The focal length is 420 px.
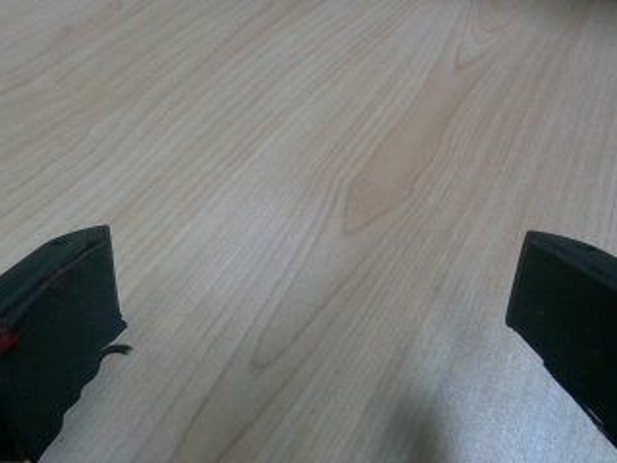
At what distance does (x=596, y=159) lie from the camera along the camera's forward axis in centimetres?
18.6

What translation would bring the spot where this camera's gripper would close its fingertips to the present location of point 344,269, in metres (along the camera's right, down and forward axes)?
(0.012, 0.005, 0.032)

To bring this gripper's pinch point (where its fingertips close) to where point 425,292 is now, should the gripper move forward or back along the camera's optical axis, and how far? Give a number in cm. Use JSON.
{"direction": "forward", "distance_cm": 2.8}

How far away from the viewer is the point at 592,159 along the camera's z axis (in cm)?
18.6

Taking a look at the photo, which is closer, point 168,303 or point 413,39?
point 168,303

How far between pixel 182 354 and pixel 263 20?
215mm

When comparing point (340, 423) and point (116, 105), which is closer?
point (340, 423)

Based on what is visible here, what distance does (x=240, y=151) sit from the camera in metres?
0.18

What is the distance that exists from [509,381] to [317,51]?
190 mm

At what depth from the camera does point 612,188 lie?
17.5 cm

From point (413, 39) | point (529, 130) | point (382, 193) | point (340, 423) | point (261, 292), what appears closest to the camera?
point (340, 423)

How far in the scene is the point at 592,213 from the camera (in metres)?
0.17

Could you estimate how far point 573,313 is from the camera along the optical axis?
7.9 centimetres

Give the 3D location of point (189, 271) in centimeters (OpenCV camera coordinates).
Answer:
(-4.1, 1.4, 14.3)

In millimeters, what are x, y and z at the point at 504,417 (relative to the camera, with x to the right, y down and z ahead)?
(53, 51, 118)

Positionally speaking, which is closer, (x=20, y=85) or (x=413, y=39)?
(x=20, y=85)

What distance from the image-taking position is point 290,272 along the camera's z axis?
144mm

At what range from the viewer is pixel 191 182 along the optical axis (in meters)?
0.17

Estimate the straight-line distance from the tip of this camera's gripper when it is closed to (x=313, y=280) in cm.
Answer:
3.0

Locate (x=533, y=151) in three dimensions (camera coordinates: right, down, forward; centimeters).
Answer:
(9.6, -3.4, 18.8)

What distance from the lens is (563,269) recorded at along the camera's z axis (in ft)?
0.27

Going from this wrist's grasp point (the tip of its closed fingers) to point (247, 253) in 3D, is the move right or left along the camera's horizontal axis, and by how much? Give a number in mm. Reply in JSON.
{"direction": "left", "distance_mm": 22}

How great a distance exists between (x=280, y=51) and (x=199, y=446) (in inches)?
8.02

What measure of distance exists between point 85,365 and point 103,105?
165mm

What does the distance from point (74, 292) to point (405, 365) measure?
0.09 meters

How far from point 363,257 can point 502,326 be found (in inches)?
1.89

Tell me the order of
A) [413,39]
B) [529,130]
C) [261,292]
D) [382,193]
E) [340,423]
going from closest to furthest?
[340,423]
[261,292]
[382,193]
[529,130]
[413,39]
